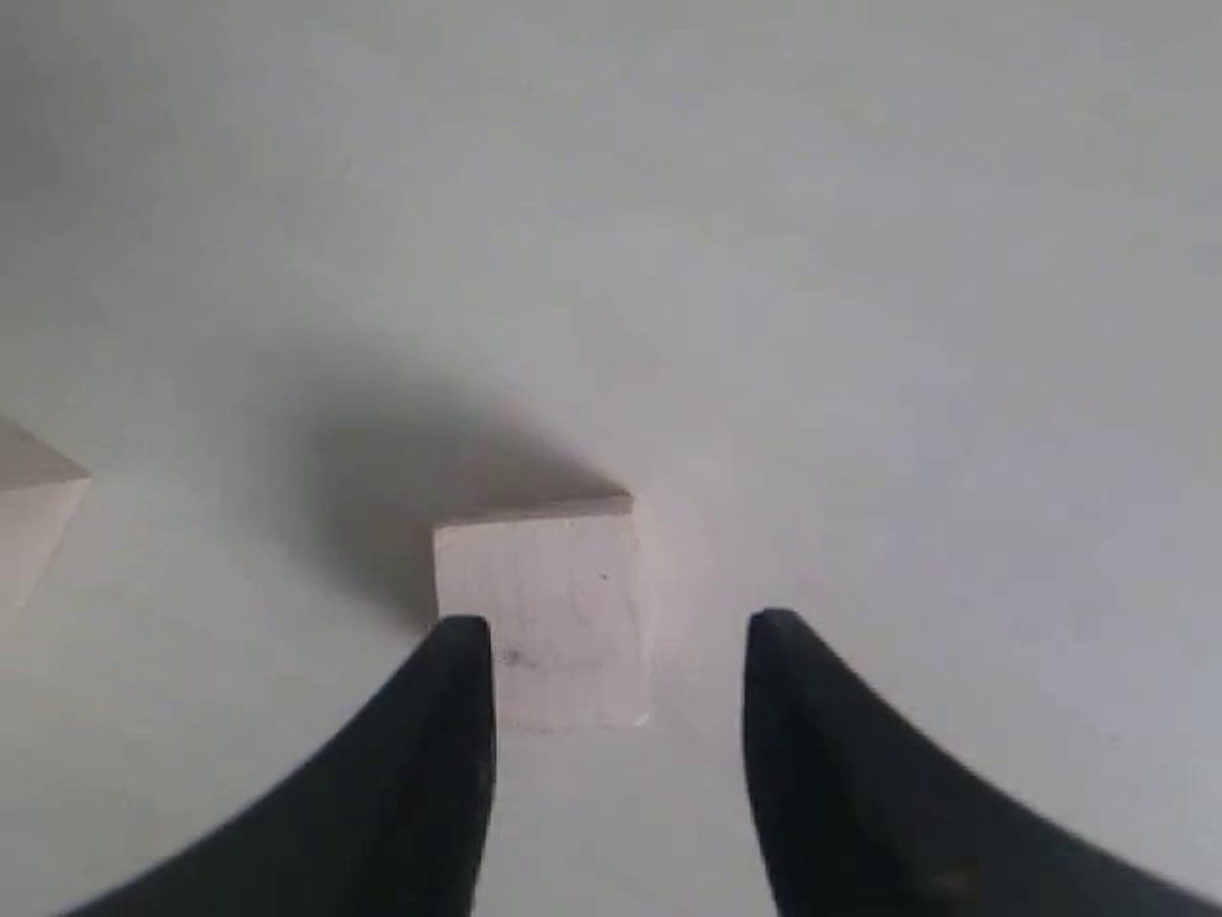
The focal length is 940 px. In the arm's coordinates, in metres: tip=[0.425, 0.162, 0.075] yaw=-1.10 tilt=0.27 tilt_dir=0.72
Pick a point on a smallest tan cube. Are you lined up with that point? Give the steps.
Smallest tan cube: pixel (548, 574)
Going straight down, the gripper lands at: (631, 576)
Offset right in the image ≈ -0.016 m
Offset up in the image ≈ 0.000 m
Image right, in the arm's axes = (cos(yaw), sin(yaw)) = (cos(-1.10), sin(-1.10)) = (0.454, -0.891)
Image up, in the arm's axes = (-sin(yaw), cos(yaw)) = (0.891, 0.454)
Move = offset right × image right + offset up × image up = -0.016 × (0.454, -0.891) + 0.000 × (0.891, 0.454) = (-0.007, 0.014) m
Goal = tip + move = (0.425, 0.162) + (-0.007, 0.014) = (0.418, 0.176) m
Length of the move = √((-0.007)² + 0.014²) = 0.016 m
Lined up (within 0.02 m)? 0.016 < 0.02, so yes
